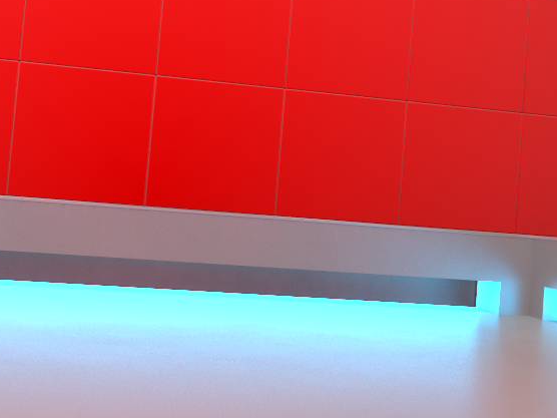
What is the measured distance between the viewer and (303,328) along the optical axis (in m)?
2.09

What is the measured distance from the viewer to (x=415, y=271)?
8.94 feet

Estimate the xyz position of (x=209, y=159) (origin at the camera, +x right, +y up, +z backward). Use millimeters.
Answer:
(-263, 190, -3428)

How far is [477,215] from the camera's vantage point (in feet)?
11.8

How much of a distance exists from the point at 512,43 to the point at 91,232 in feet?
6.47

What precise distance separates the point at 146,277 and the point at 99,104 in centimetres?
87

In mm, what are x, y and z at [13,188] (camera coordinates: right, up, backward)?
(-973, 76, -3321)

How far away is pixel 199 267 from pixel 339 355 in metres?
1.17

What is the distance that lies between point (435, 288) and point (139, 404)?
6.20ft

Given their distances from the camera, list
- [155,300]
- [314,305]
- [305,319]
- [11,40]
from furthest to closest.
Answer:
[11,40]
[314,305]
[155,300]
[305,319]

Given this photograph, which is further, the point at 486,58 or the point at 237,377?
the point at 486,58

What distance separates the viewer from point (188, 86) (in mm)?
3414

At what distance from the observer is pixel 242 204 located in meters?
3.45

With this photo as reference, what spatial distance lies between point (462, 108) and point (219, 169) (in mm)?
1020

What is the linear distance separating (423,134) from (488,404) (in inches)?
90.8

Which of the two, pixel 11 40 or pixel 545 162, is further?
pixel 545 162

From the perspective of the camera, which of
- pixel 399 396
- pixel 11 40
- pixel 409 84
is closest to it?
pixel 399 396

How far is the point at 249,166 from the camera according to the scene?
136 inches

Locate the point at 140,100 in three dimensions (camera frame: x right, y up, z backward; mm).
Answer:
(-522, 412, -3386)

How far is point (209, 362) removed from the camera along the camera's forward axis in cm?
154

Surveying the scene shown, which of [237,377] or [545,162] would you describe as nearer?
[237,377]

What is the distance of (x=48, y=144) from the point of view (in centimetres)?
334

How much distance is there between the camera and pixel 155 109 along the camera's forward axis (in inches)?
134
